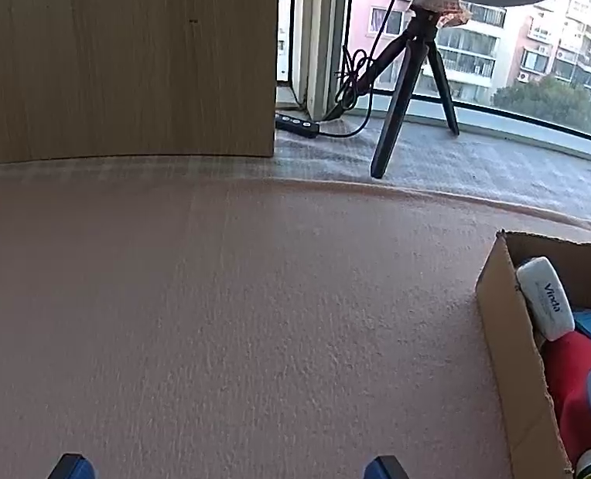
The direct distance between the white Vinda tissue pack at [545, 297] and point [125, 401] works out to 279 millimetres.
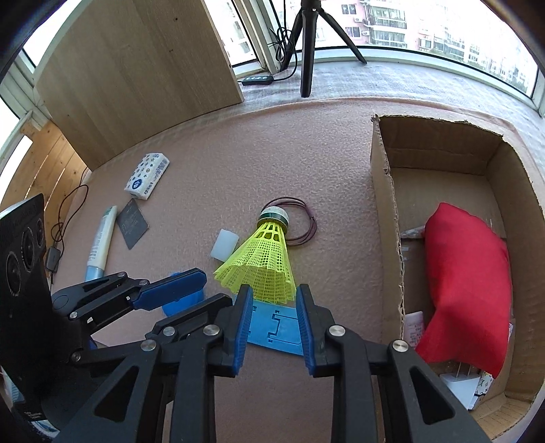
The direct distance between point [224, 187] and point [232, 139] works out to 94 millimetres.
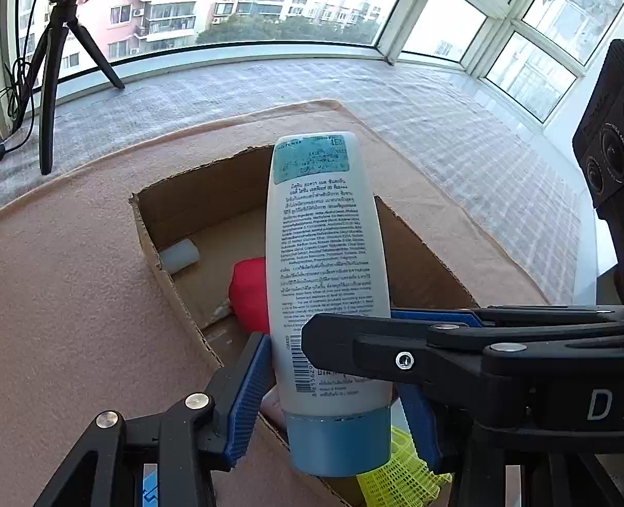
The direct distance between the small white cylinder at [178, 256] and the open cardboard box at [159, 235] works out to 25 millimetres.
